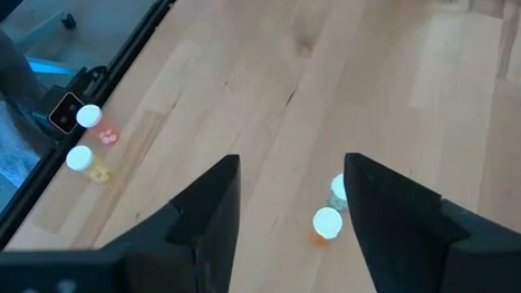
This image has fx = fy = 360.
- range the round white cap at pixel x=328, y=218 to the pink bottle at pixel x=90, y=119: 28.5 cm
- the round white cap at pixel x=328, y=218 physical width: 2.7 cm
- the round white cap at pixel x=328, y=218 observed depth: 33.2 cm
